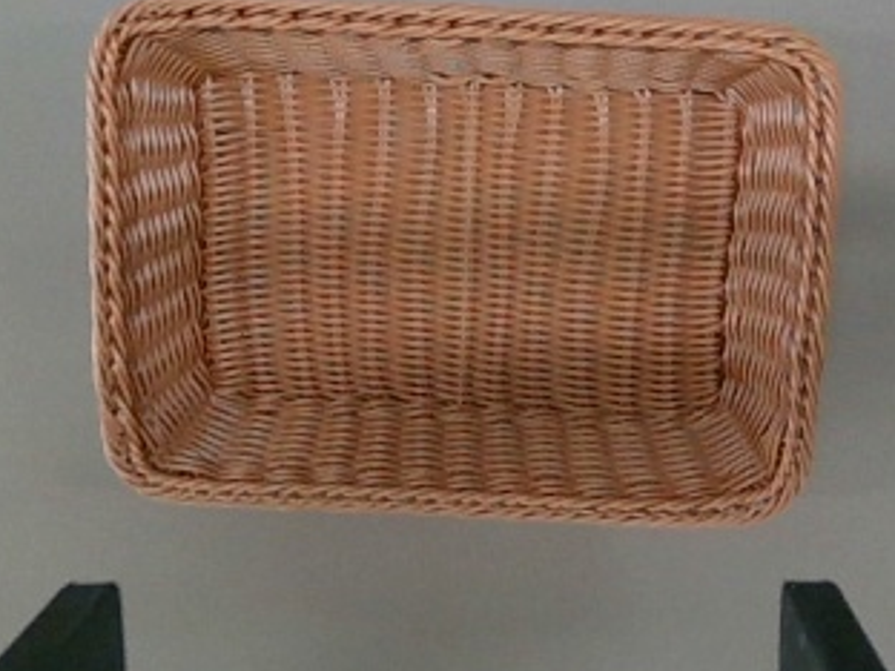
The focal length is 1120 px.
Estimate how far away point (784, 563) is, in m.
0.601
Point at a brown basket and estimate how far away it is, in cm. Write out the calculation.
Location: (437, 259)
Endpoints: (92, 244), (828, 277)
Apparent span = sqrt((828 - 92)^2 + (277 - 244)^2) = 737 px
True span ≈ 34.1 cm
Depth = focal length * true span / apparent span = 1120 * 34.1 / 737 = 51.8 cm
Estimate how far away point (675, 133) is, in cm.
56.3
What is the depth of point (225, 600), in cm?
60.1
